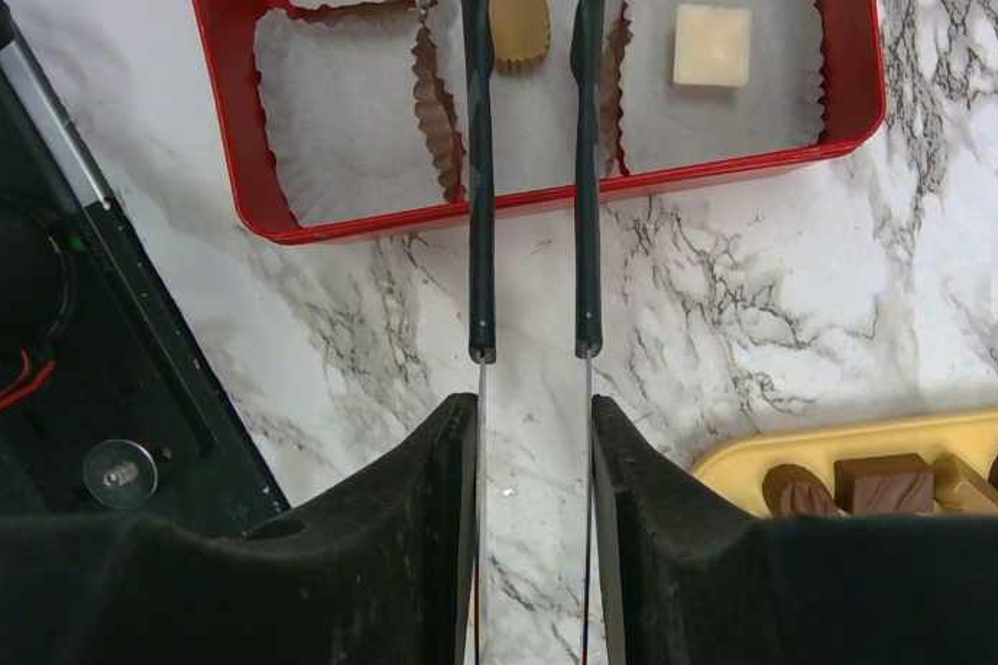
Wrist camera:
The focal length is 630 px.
From the tips of the fingers, how far forward along the approach axis is the yellow tray at <867, 432>?
A. 2 in
B. 7 in
C. 14 in
D. 4 in
A
Verify: TCP axis passes within 2 in of the tan round chocolate at <519, 26>.
A. No
B. Yes
B
Can you tell which is nearer the fingertips, the red box at <548, 195> or the cream-white square chocolate at <710, 45>?
A. the red box
B. the cream-white square chocolate
A
